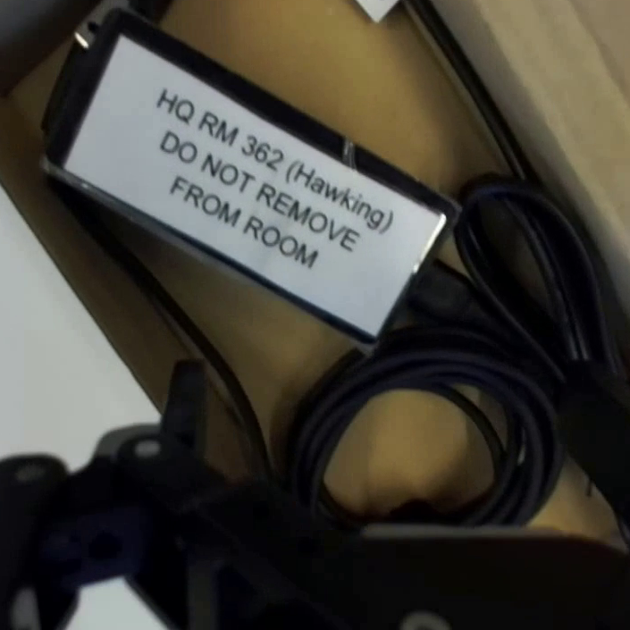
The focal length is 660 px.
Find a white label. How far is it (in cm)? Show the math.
Location: (175, 150)
Opposite edges: (90, 104), (408, 281)
Apparent size = √((408 − 90)² + (281 − 104)²) = 364 px
Physical size ≈ 9.2 cm
Depth = focal length × physical size ÷ apparent size = 660 × 9.2 ÷ 364 = 16.7 cm
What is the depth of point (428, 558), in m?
0.09
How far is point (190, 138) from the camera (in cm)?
16.4
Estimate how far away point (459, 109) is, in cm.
20.0
